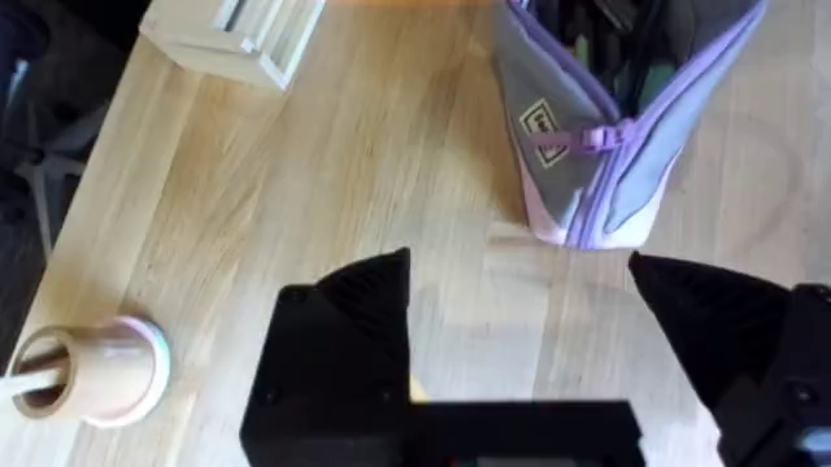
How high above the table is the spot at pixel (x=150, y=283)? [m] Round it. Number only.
0.00
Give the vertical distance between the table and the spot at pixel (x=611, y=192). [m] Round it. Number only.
0.06
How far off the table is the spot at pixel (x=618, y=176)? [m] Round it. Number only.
0.07
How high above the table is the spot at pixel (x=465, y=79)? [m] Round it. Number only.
0.00
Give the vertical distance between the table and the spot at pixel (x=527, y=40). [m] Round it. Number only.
0.09
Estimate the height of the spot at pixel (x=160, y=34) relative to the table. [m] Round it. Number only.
0.05
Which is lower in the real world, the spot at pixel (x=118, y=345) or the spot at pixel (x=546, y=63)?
spot at pixel (x=118, y=345)
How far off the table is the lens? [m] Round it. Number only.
0.32
